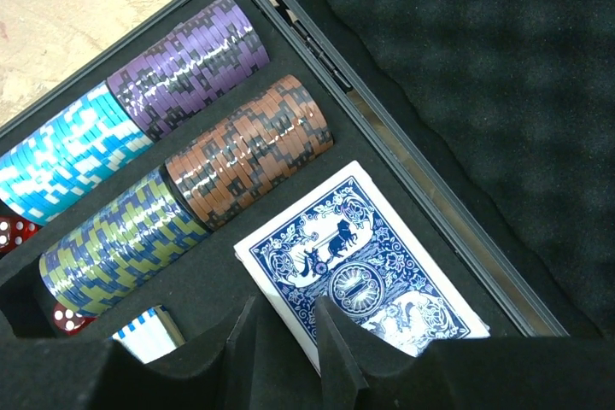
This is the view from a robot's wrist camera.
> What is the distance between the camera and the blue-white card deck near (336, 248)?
Along the camera's viewing axis, the blue-white card deck near (336, 248) is 15.5cm out.
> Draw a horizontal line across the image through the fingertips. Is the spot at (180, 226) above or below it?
In the image, the spot at (180, 226) is above the fingertips.
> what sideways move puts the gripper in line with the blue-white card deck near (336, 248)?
The lateral shift required before the jaws line up with the blue-white card deck near (336, 248) is 2.1cm to the right.
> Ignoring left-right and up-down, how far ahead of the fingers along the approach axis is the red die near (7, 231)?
The along-axis distance from the fingertips to the red die near (7, 231) works out to 4.7cm.
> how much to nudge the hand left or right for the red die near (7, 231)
The lateral shift required before the jaws line up with the red die near (7, 231) is 14.0cm to the left.
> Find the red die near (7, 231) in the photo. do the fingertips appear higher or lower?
The fingertips are lower in the photo.
